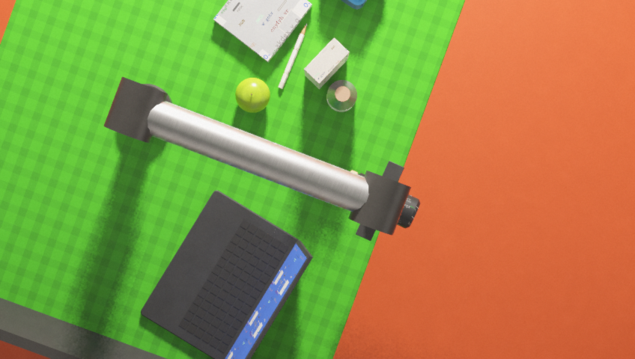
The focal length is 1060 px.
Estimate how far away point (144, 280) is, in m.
2.243
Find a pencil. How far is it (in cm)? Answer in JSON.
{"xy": [292, 58], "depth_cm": 222.2}
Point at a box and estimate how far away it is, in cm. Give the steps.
Position in the image: (326, 63)
Edge pixels: (310, 80), (342, 46)
Span in pixels = sqrt((342 - 310)^2 + (80 - 46)^2) = 47 px
Actual span ≈ 9.2 cm
Depth = focal length * actual span / span in pixels = 1060 * 9.2 / 47 = 207.5 cm
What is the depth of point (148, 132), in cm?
175.3
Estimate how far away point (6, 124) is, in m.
2.236
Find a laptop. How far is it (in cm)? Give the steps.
Position in the image: (227, 280)
Edge pixels: (190, 343), (266, 219)
Span in pixels = sqrt((266 - 190)^2 + (343 - 219)^2) = 145 px
Actual span ≈ 30.7 cm
Depth = focal length * actual span / span in pixels = 1060 * 30.7 / 145 = 224.4 cm
